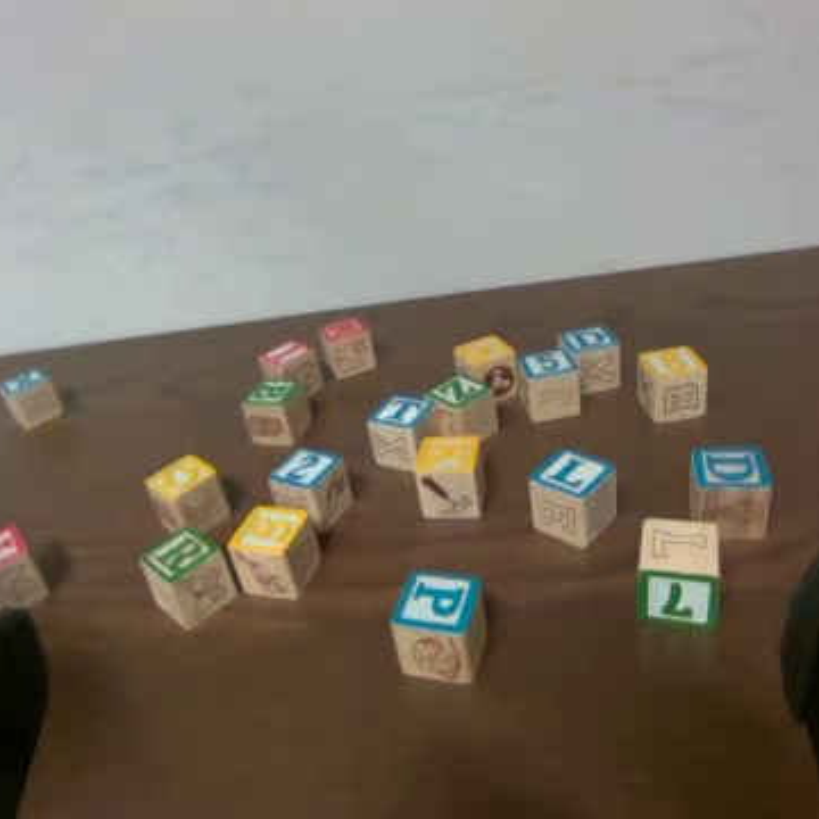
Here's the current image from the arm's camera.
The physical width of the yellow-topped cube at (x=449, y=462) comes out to 3 cm.
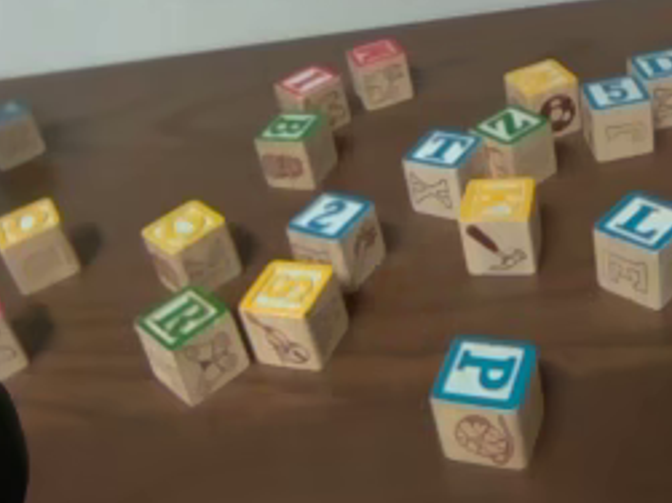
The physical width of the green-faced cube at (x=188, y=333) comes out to 4 cm.
